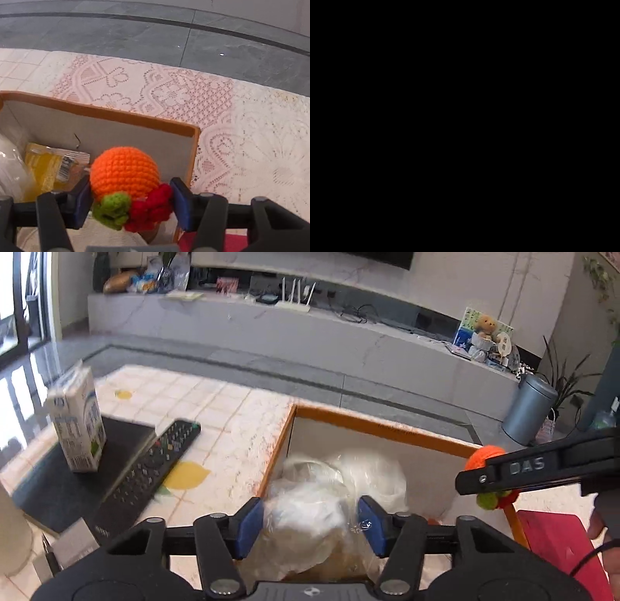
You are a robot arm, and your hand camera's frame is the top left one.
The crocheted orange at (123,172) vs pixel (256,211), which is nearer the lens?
Pixel (256,211).
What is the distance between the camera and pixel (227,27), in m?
About 1.300 m.
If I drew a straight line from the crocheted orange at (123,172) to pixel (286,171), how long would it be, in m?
About 0.274 m.
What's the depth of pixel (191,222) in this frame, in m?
About 0.089 m.
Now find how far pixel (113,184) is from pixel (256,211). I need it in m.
About 0.064 m.
